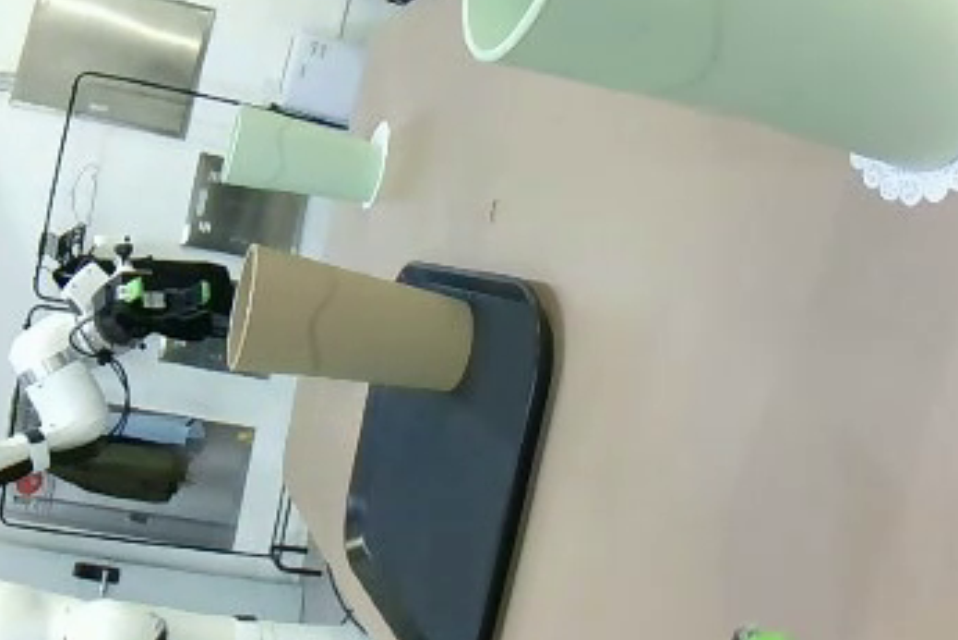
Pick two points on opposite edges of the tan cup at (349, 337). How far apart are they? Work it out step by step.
Actual size: about 6.8 cm
Endpoints: (342, 377), (362, 276)
Apparent size = sqrt((362 - 342)^2 + (377 - 276)^2) = 103 px
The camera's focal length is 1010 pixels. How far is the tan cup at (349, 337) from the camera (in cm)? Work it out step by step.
Distance = focal length * actual size / apparent size = 1010 * 6.8 / 103 = 66.7 cm
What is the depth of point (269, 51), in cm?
437.7
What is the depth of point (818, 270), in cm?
36.0
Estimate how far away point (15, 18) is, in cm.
403.9
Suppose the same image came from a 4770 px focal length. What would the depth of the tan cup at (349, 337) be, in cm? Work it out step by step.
Distance = focal length * actual size / apparent size = 4770 * 6.8 / 103 = 314.9 cm
